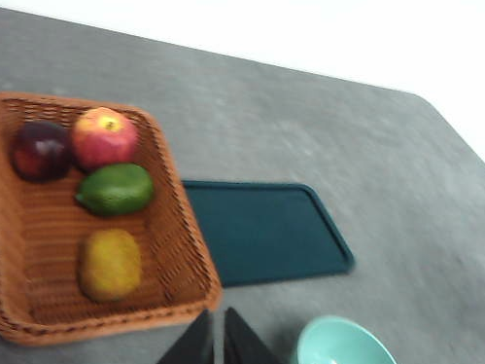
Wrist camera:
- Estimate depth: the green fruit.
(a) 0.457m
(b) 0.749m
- a
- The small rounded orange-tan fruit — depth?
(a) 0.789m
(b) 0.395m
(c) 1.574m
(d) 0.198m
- b
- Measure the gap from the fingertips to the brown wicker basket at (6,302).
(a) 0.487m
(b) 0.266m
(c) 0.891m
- b
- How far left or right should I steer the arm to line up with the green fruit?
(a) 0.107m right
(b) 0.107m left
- b
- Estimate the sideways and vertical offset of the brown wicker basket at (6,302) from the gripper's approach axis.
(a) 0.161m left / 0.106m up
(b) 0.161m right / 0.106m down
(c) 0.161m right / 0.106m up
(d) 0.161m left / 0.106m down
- d
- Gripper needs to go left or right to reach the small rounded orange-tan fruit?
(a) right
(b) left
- b
